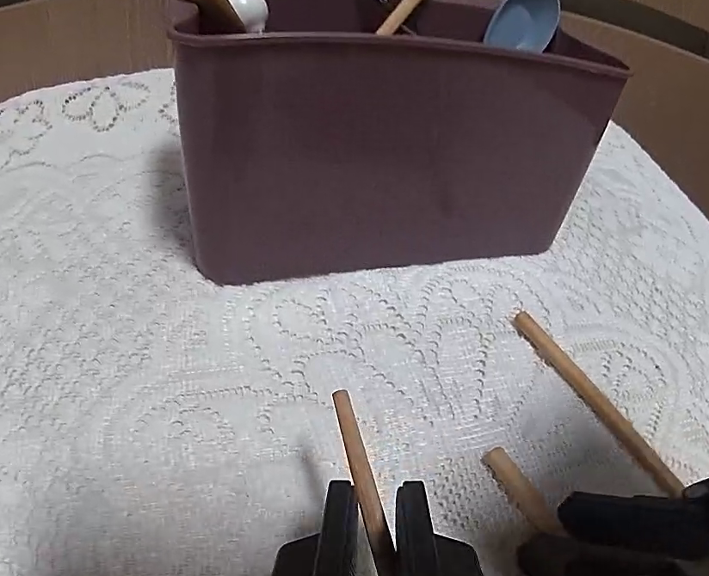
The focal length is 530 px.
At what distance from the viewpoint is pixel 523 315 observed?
0.223m

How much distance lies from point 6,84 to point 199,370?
0.916 feet

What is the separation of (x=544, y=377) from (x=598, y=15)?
0.341 metres

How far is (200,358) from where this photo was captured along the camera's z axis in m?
0.188

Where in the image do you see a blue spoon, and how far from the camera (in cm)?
[523, 17], 23.5 cm

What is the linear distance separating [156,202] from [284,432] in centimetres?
14.3

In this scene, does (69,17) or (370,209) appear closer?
(370,209)

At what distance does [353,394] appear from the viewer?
0.610ft

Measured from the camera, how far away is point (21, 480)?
0.467 feet

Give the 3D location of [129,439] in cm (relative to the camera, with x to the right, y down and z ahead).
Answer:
(-7.6, 4.9, 16.0)

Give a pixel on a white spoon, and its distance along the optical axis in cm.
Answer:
(246, 7), 18.8 cm

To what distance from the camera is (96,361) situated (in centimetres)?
18.1

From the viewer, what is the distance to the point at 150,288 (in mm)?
210

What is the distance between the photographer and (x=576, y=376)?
0.663ft

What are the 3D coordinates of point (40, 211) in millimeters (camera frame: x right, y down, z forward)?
(-162, -44, 238)

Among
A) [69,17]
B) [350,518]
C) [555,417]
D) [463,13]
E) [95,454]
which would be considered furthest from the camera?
[69,17]

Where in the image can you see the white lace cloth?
(27, 376)

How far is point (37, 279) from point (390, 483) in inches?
6.79

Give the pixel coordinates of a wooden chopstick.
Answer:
[358, 454]

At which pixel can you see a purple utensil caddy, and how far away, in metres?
(388, 162), 0.194 metres

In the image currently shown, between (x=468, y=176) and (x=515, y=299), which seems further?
(x=515, y=299)

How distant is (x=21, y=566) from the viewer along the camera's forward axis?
4.81 inches
